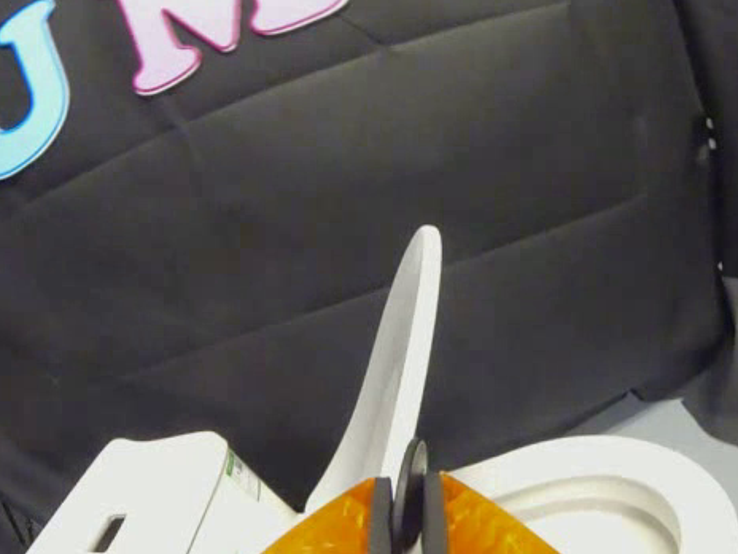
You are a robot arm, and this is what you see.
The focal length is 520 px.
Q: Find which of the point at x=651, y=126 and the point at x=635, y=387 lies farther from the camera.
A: The point at x=635, y=387.
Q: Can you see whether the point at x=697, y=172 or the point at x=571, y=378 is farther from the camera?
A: The point at x=571, y=378.
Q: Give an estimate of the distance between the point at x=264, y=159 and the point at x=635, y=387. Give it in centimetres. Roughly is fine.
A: 83 cm.
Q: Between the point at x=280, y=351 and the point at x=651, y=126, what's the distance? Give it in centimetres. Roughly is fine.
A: 71 cm.
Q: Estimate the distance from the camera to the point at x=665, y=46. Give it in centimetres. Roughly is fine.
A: 64 cm.
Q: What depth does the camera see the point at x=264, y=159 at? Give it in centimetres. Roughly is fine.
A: 71 cm.
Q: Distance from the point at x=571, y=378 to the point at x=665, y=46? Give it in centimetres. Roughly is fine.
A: 66 cm.
